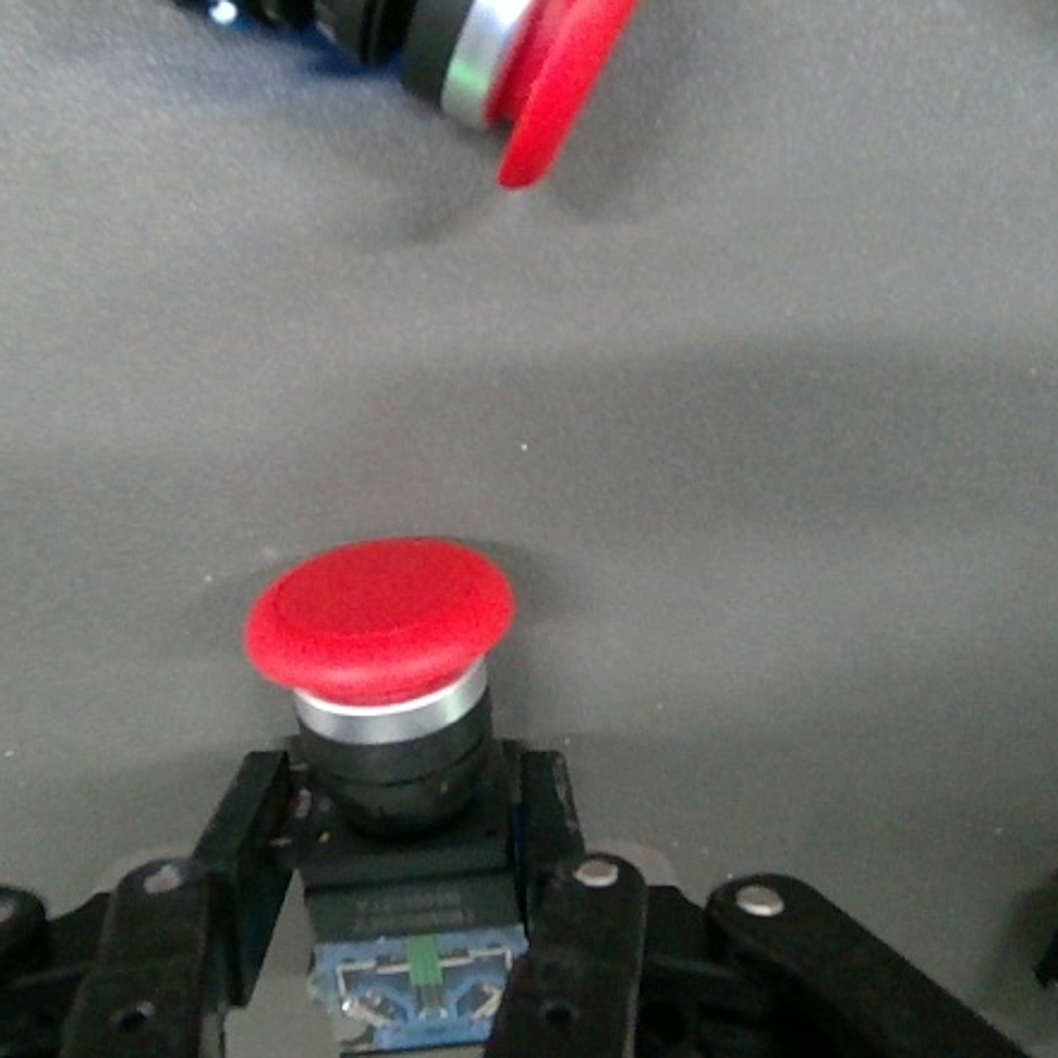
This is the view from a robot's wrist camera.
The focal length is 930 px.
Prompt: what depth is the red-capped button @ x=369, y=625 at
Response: Depth: 128 millimeters.

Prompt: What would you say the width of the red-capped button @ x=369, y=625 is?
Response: roughly 38 millimeters

